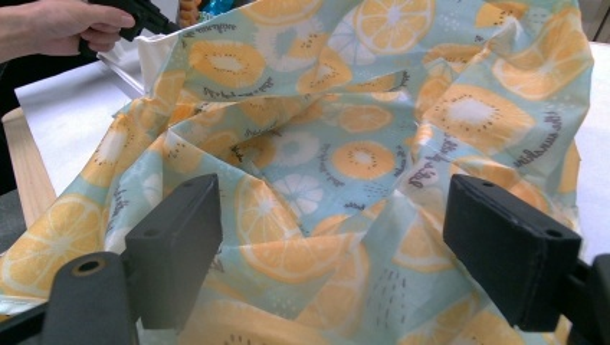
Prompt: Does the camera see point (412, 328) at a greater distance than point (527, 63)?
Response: no

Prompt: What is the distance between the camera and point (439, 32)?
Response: 19.8 cm

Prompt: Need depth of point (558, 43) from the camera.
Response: 13.9 cm

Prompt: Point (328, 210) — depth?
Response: 21.1 cm

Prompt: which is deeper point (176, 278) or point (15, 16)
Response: point (15, 16)

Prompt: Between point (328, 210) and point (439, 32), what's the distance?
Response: 13.5 cm

